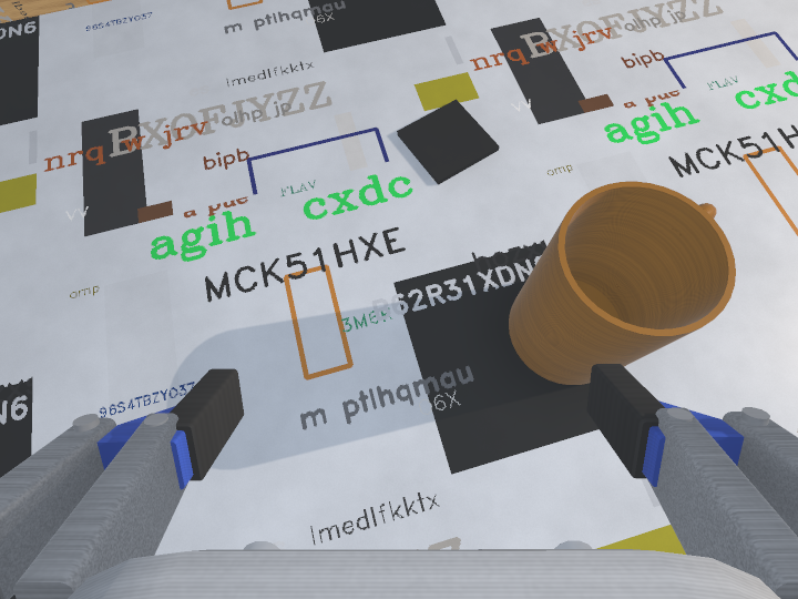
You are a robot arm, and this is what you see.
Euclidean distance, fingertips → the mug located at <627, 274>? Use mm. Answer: Approx. 212 mm
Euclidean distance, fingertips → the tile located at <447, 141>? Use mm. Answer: Approx. 285 mm
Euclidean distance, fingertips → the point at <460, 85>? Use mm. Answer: Approx. 341 mm
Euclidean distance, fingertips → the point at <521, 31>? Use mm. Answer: Approx. 408 mm
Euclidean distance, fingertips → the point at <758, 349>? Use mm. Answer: Approx. 294 mm
